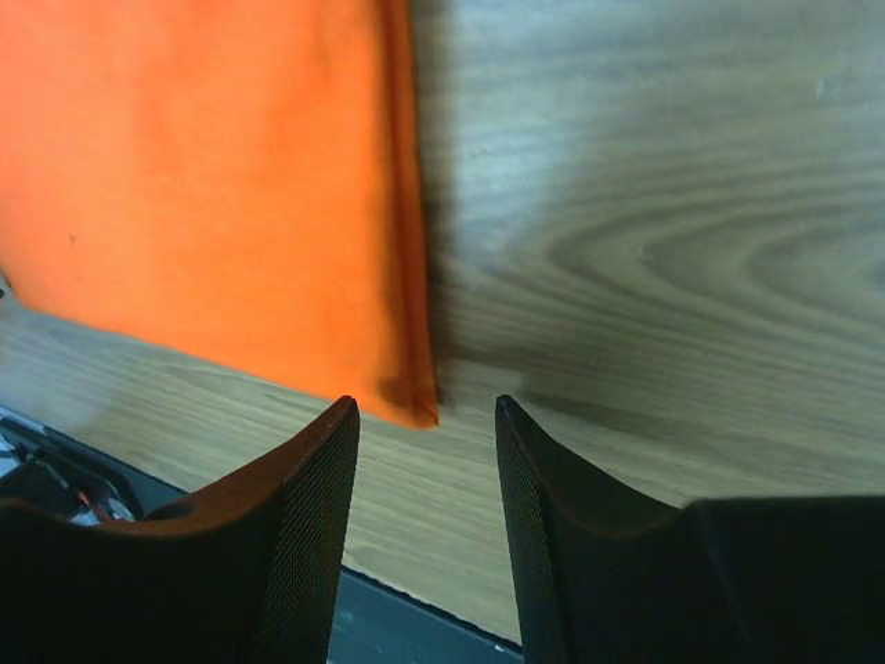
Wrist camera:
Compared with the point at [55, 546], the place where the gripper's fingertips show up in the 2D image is higher.
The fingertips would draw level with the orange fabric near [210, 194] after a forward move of 5 cm.
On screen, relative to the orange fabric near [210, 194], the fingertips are lower.
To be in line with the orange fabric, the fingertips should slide 6 cm left.
